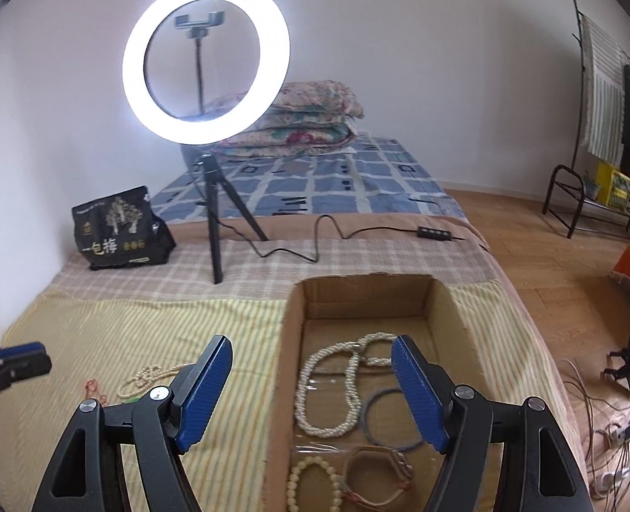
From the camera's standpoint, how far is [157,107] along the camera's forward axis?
313mm

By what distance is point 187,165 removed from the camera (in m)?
1.09

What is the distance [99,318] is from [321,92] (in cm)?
101.2

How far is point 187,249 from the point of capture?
495 millimetres

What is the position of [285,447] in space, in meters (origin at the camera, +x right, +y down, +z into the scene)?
(-0.024, 0.155, 0.179)

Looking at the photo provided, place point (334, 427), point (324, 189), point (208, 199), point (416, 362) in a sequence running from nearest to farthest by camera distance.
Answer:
point (416, 362) → point (334, 427) → point (208, 199) → point (324, 189)

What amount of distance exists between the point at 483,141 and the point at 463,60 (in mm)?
534

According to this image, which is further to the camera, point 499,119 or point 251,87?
point 499,119

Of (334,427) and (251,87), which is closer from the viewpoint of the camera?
(334,427)

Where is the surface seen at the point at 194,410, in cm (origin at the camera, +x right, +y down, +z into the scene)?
(-3.7, 4.8, 6.8)

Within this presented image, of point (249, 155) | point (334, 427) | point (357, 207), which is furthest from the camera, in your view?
point (249, 155)

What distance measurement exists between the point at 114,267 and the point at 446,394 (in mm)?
608

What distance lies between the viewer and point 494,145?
1.35 metres

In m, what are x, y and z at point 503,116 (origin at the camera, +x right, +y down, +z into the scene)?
(1.188, -0.895, 1.221)

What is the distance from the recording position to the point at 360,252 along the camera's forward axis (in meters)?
0.45

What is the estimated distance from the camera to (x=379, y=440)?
19.7 cm

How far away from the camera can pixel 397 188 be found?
0.75m

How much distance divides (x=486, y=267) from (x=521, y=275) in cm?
71.1

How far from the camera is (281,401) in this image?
0.20 meters

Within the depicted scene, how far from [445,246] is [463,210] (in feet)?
3.54

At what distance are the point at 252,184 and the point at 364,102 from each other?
0.97 meters

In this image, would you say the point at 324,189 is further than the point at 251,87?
Yes

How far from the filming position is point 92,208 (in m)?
0.41
